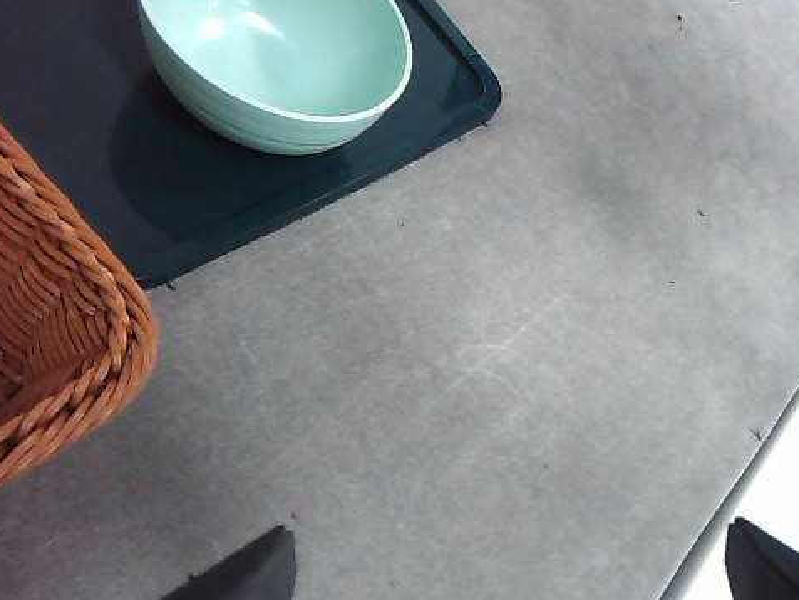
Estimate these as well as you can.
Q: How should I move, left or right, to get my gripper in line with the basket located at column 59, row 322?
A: left
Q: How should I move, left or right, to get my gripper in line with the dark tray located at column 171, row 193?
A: left
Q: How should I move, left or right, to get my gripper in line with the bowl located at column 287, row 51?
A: left
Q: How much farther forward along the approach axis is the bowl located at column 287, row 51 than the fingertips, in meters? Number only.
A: 0.327
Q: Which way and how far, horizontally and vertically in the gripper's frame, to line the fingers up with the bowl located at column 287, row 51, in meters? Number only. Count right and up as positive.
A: [-0.119, 0.083]
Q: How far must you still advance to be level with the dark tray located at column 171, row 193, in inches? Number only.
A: 9.3
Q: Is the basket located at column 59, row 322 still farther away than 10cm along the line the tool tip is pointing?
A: yes
